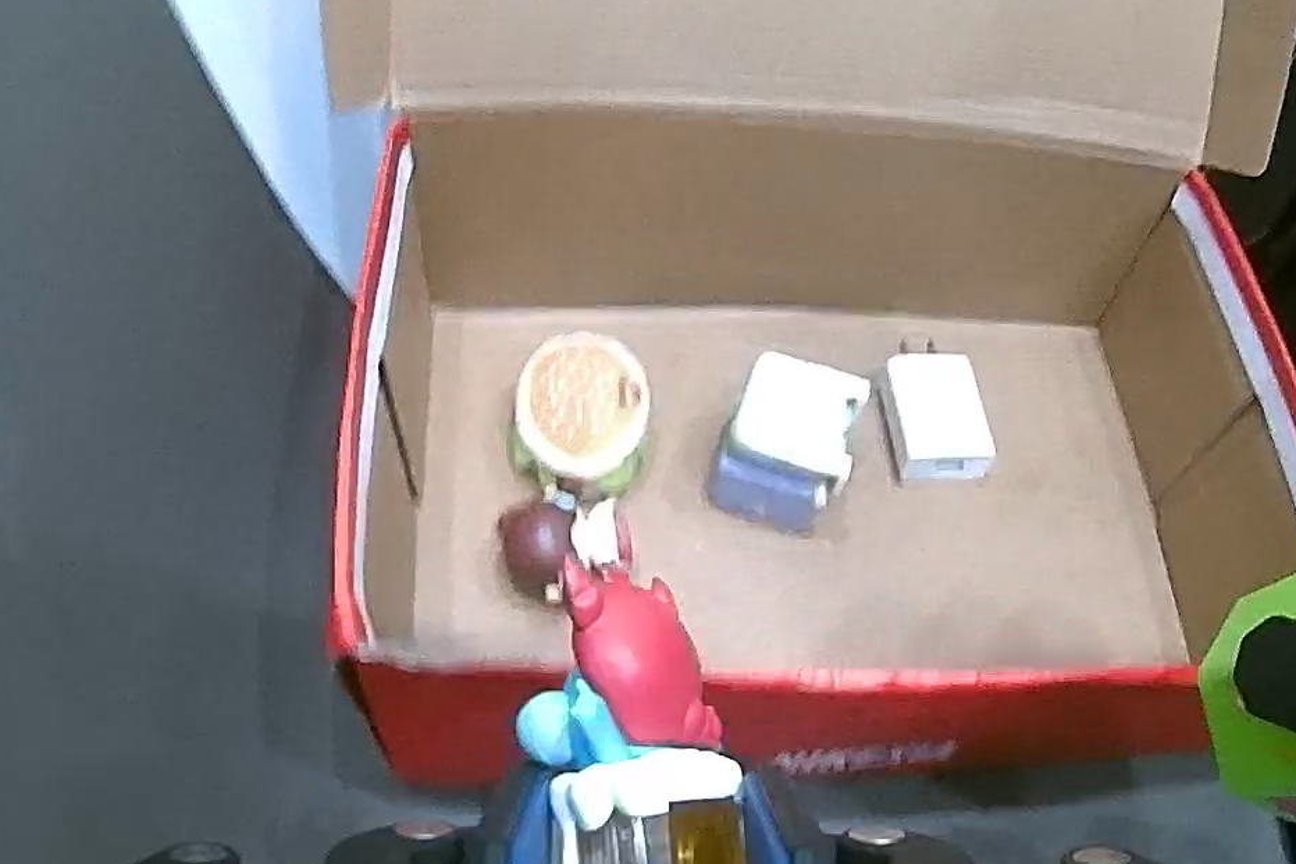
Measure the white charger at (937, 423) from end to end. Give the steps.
Physical span ≈ 5.4 cm
Endpoints: (922, 352), (950, 480)
Apparent span = √((950 − 922)² + (480 − 352)²) = 131 px
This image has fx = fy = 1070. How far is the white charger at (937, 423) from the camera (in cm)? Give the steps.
Distance from the camera = focal length × physical span / apparent span = 1070 × 5.4 / 131 = 44.1 cm
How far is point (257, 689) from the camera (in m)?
0.310
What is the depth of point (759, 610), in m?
0.384
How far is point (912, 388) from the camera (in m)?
0.412
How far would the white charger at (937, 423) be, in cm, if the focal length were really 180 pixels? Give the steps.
Distance from the camera = focal length × physical span / apparent span = 180 × 5.4 / 131 = 7.4 cm
